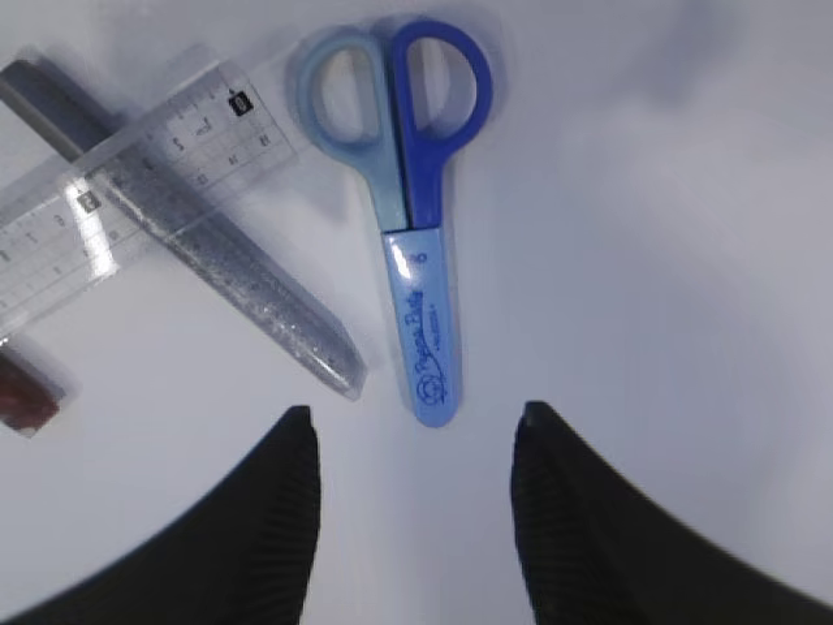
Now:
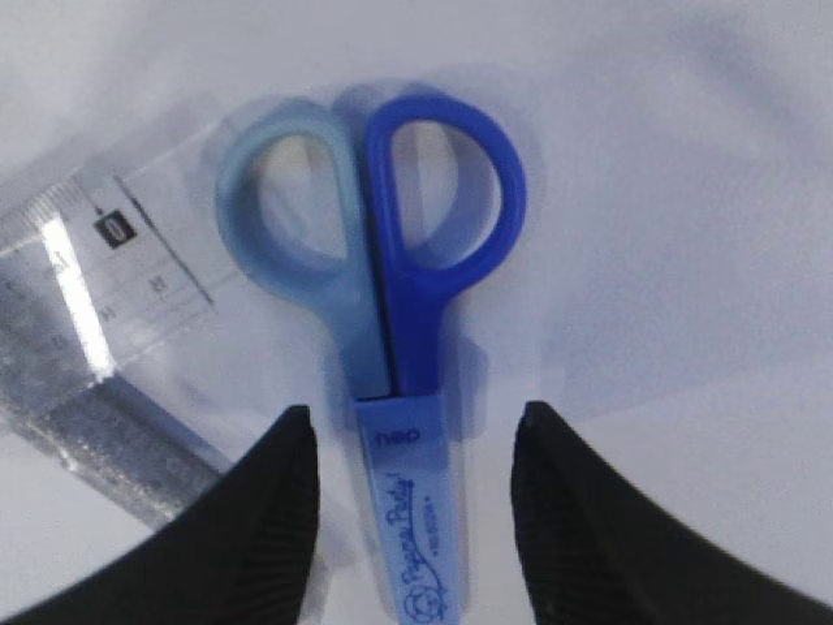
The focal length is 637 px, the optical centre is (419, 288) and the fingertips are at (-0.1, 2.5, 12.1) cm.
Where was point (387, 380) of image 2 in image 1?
[405, 218]
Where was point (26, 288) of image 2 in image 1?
[185, 142]
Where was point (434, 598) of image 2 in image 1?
[437, 384]
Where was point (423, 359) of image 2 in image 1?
[428, 203]
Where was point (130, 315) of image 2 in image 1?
[247, 161]
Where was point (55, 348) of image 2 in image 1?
[199, 183]
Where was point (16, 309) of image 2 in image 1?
[177, 157]
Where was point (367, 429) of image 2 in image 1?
[391, 253]
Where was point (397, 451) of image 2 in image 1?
[412, 269]
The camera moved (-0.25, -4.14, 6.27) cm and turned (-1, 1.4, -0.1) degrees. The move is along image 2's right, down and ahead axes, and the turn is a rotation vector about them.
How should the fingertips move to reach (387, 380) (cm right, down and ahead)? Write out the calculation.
Match in image 1: (405, 218)
Lens distortion: small
Corrected for the turn = (405, 218) rotated by (1, -1.4, 0.1) degrees = (390, 207)
Disparity in y = 207 − 380 = -173 px
Pixels from centre = 207 − 288 = -81 px
Depth = (focal length × move down − pixels from centre × move ahead) ÷ disparity = (637 × (-4.14) − (-81) × 6.27) ÷ (-173) = (-2637.18 − (-507.87)) ÷ (-173) = -2129.31 ÷ (-173) = 12.3 cm
Right of the camera = (x − centre x) × depth ÷ focal length = (387 − 419) × 12.3 ÷ 637 = -0.6 cm
Down from the camera = (y − centre y) × depth ÷ focal length = (380 − 288) × 12.3 ÷ 637 = 1.8 cm
From the fingertips = (right, down, depth) − fingertips = (-0.6, 1.8, 12.3) − (-0.1, 2.5, 12.1) = (-0.5, -0.7, 0.2) cm
Would the fingertips close on that exact spot? yes
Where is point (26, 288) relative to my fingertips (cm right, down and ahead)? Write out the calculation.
Match in image 1: (185, 142)
Lens distortion: small
Corrected for the turn = (185, 142) rotated by (1, -1.4, 0.1) degrees = (166, 128)
Disparity in y = 128 − 288 = -160 px
Pixels from centre = 128 − 288 = -160 px
Depth = (focal length × move down − pixels from centre × move ahead) ÷ disparity = (637 × (-4.14) − (-160) × 6.27) ÷ (-160) = (-2637.18 − (-1003.2)) ÷ (-160) = -1633.98 ÷ (-160) = 10.2 cm
Right of the camera = (x − centre x) × depth ÷ focal length = (26 − 419) × 10.2 ÷ 637 = -6.3 cm
Down from the camera = (y − centre y) × depth ÷ focal length = (288 − 288) × 10.2 ÷ 637 = 0.0 cm
From the fingertips = (right, down, depth) − fingertips = (-6.3, 0.0, 10.2) − (-0.1, 2.5, 12.1) = (-6.2, -2.5, -1.9) cm
Would the fingertips close on that exact spot? no
